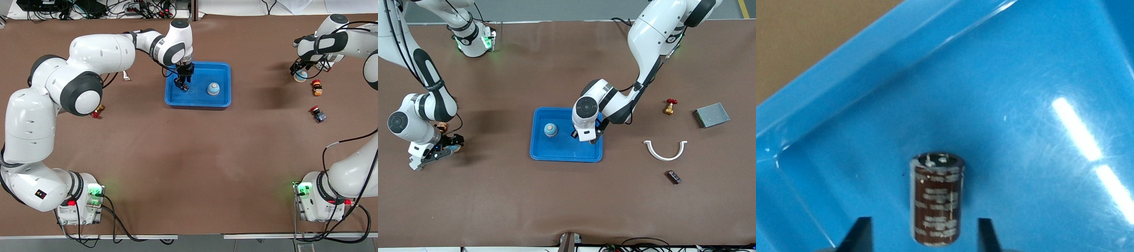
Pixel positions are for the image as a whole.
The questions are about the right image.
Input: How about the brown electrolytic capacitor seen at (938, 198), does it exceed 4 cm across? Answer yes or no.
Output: No
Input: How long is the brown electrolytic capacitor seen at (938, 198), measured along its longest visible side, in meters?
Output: 0.05 m
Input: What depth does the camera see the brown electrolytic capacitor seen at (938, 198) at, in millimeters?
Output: 152 mm
